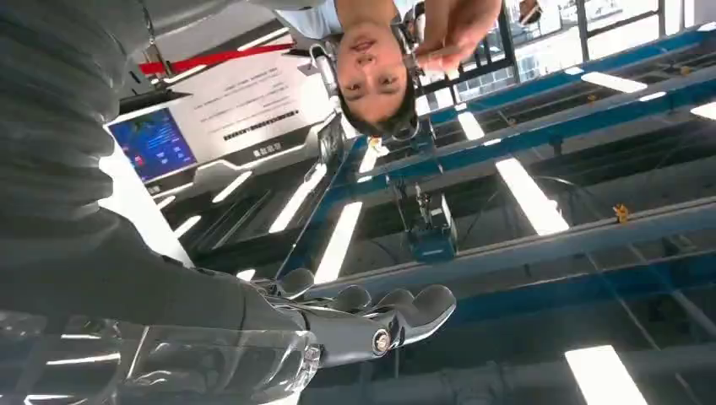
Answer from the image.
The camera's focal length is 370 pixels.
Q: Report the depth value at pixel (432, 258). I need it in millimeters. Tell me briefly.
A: Pixel (432, 258) is at a depth of 2279 mm.
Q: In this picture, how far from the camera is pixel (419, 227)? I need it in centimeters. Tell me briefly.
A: The z-distance from the camera to pixel (419, 227) is 234.5 cm.
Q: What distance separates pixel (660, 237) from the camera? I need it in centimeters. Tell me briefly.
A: The estimated depth of pixel (660, 237) from the camera is 220.1 cm.
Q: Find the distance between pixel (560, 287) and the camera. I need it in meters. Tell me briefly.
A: The range from the camera to pixel (560, 287) is 2.035 m.
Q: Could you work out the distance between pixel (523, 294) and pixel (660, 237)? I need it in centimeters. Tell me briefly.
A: The distance separating pixel (523, 294) and pixel (660, 237) is roughly 96.5 cm.
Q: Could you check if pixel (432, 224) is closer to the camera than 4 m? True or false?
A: True
